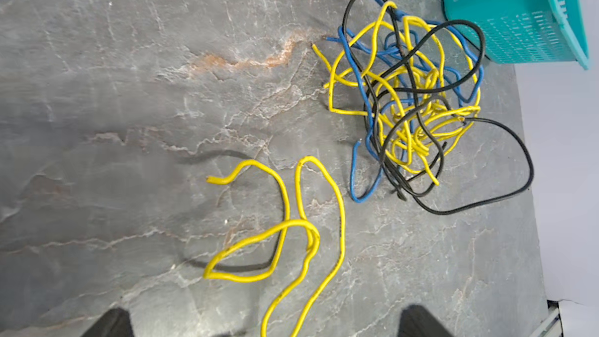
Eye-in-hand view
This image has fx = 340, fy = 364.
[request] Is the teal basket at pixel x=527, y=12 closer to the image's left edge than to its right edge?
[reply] No.
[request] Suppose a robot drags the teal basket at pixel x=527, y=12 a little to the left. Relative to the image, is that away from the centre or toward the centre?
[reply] Toward the centre.
